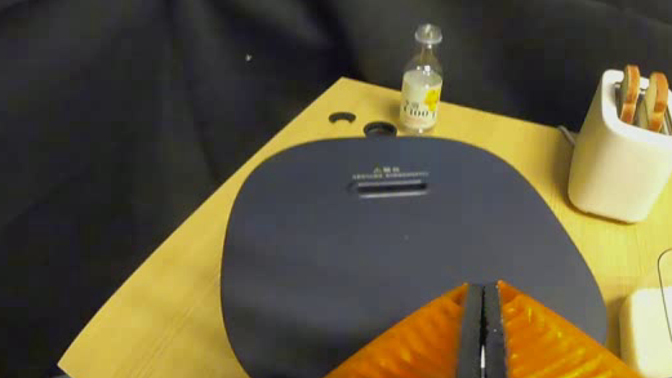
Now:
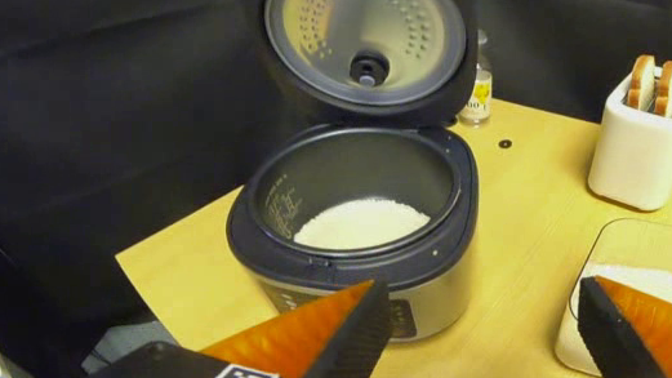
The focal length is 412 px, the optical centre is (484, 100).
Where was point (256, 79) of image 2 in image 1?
[131, 79]
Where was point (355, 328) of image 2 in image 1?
on the gripper
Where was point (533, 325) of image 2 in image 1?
hidden
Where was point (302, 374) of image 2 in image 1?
on the gripper
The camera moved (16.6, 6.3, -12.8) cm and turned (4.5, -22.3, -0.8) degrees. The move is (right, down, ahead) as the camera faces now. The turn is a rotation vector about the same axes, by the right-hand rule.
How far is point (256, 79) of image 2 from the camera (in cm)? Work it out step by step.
Same point in image 1: (131, 79)
Lens distortion: too large to triangulate
Depth by eye ≈ 93.9 cm
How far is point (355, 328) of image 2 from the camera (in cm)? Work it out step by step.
Same point in image 1: it moves with the camera, so can't triangulate
Depth by eye ≈ 10.1 cm
